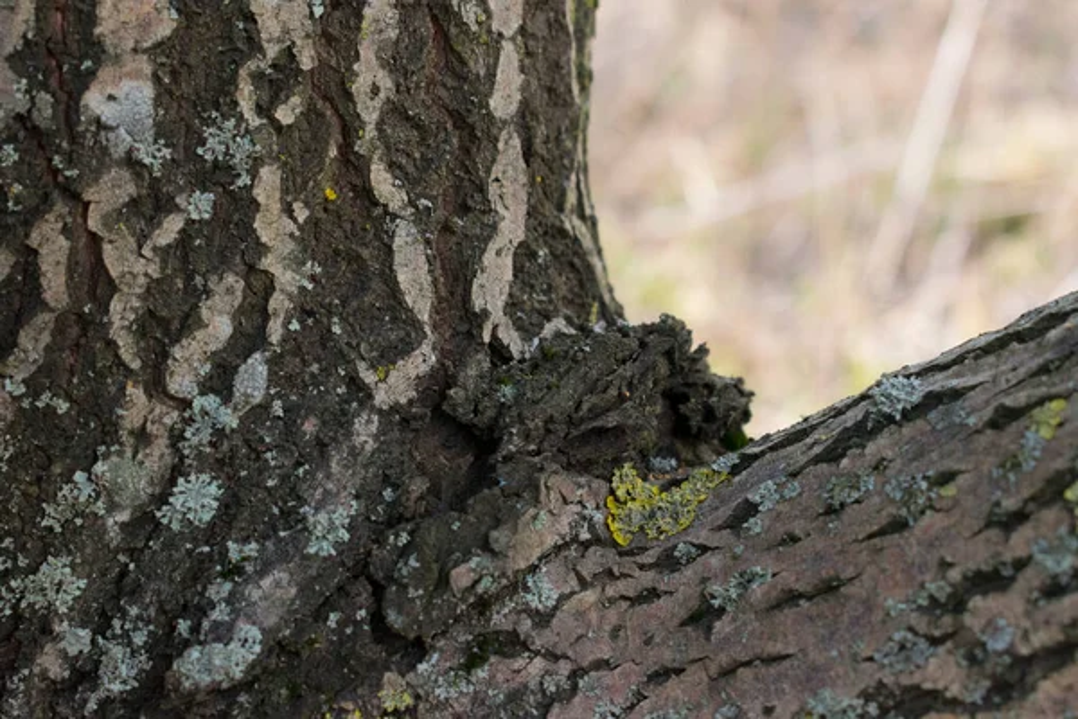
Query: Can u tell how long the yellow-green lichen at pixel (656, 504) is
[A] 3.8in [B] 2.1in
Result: B
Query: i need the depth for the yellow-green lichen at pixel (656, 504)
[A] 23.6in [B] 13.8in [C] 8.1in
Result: A
